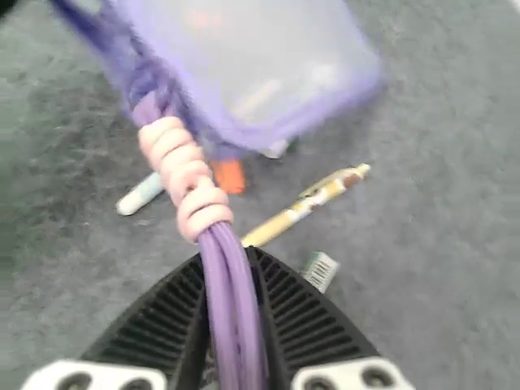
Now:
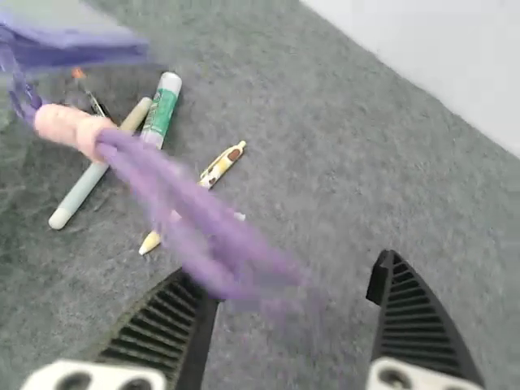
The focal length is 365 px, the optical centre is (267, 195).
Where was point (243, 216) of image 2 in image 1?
[334, 260]
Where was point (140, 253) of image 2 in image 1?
hidden
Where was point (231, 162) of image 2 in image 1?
[344, 188]
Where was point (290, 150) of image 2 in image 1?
[418, 189]
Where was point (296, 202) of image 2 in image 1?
[402, 259]
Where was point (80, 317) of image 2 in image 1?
hidden
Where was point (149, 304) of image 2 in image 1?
on the gripper
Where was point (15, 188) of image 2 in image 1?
[95, 150]
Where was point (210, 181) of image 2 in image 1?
[312, 207]
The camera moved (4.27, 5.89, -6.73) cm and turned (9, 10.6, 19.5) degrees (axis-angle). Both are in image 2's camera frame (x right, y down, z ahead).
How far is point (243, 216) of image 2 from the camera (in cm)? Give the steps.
Match in image 1: (334, 260)
Lens distortion: small
With the camera's turn undone = (334, 260) rotated by (-9, -10.6, -19.5) degrees = (296, 303)
Disparity in y = 303 - 216 = 87 px
Pixels from centre = 303 - 195 = 108 px
Depth = (focal length * move down - pixels from centre * move ahead) / disparity = (365 * 5.89 - 108 * (-6.73)) / 87 = (2149.85 - (-726.84)) / 87 = 2876.69 / 87 = 33.1 cm
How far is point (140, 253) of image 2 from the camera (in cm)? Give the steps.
Match in image 1: hidden, so can't triangulate
Depth: about 29.0 cm
